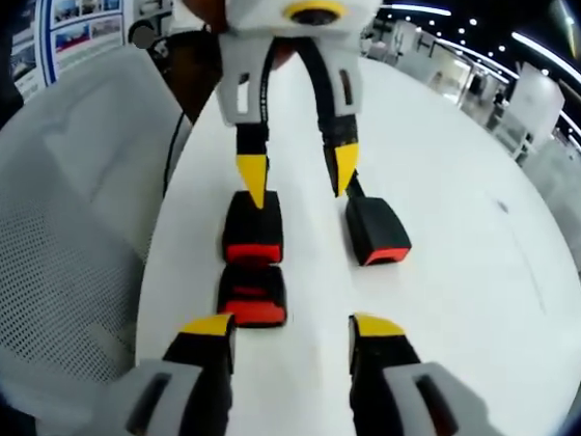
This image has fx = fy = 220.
<question>Can you tell how far the surface at 150,197 is from the camera?</question>
<answer>about 23.2 centimeters</answer>
<question>What is the distance between the camera and the surface at 354,281?</question>
<answer>about 18.6 centimeters</answer>
<question>distance from the surface at 366,126 to the surface at 445,142?</question>
<answer>about 24.3 centimeters</answer>
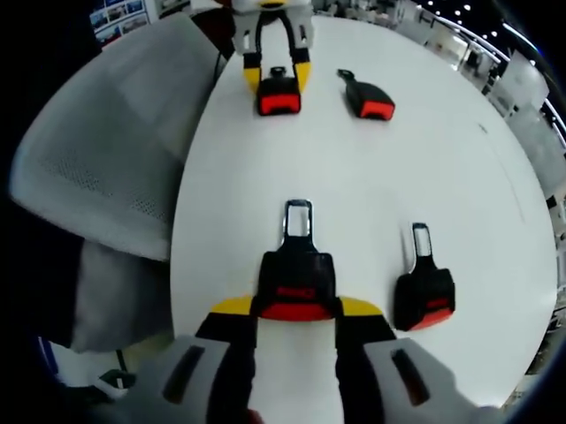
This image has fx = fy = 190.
<question>Can you tell how far the surface at 275,75 is from the camera?</question>
<answer>about 24.3 centimeters</answer>
<question>What is the distance between the camera and the surface at 324,309?</question>
<answer>about 10.4 centimeters</answer>
<question>distance from the surface at 208,316 to the surface at 153,213?</question>
<answer>about 12.7 centimeters</answer>
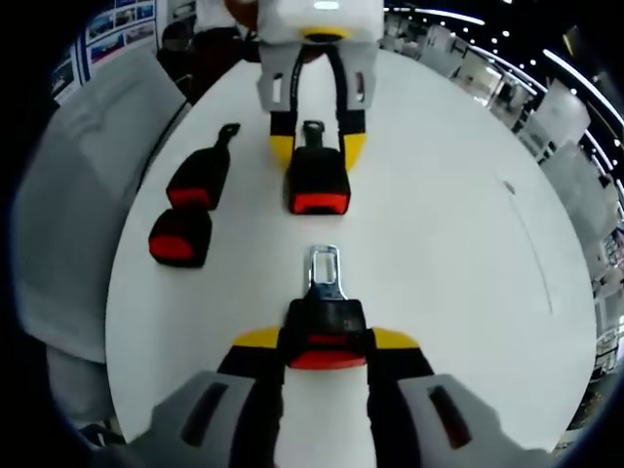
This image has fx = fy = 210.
<question>Can you tell how far the surface at 325,365 is from the camera?</question>
<answer>about 10.7 centimeters</answer>
<question>What is the distance between the camera and the surface at 341,333?</question>
<answer>about 11.2 centimeters</answer>
<question>distance from the surface at 325,365 to the surface at 322,217?</question>
<answer>about 12.0 centimeters</answer>
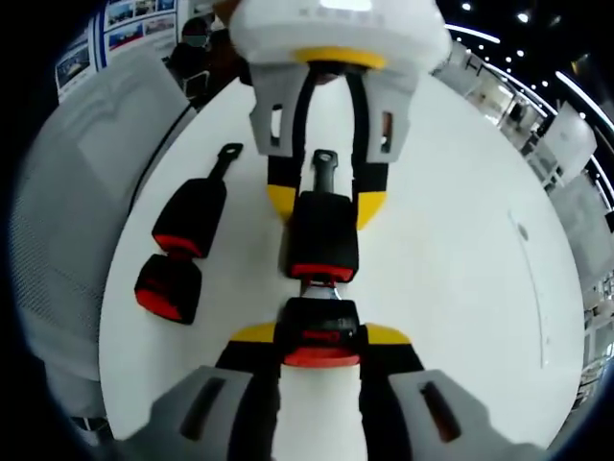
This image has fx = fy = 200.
<question>Can you tell how far the surface at 378,92 is from the camera?</question>
<answer>about 8.6 centimeters</answer>
<question>What is the distance between the camera and the surface at 320,286?</question>
<answer>about 14.6 centimeters</answer>
<question>distance from the surface at 297,78 to the surface at 201,362?</question>
<answer>about 19.5 centimeters</answer>
